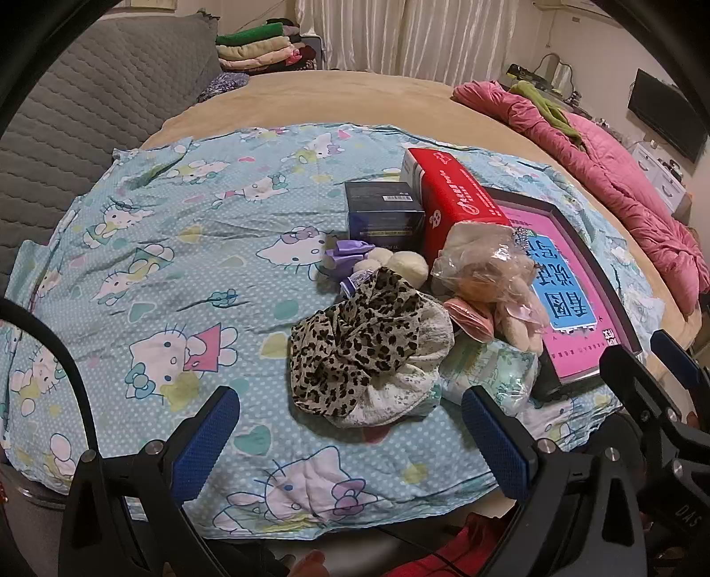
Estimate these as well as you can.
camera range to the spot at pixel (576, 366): 22.1 cm
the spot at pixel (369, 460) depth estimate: 17.9 cm
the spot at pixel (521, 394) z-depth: 16.1 cm
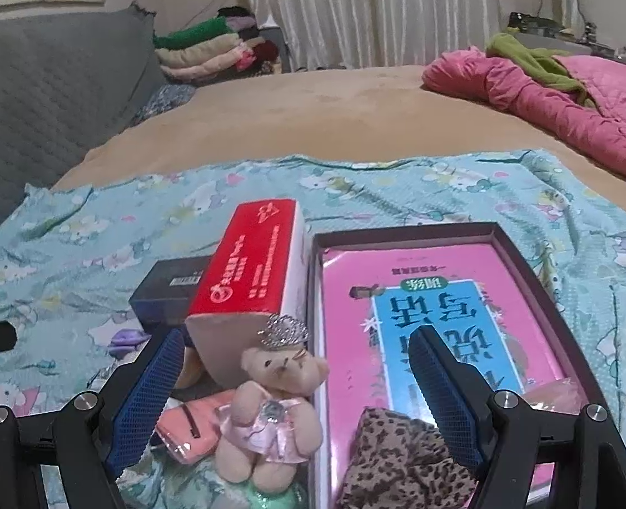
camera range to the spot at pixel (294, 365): 20.4 cm
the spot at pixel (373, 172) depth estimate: 57.6 cm
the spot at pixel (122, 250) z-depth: 45.5 cm
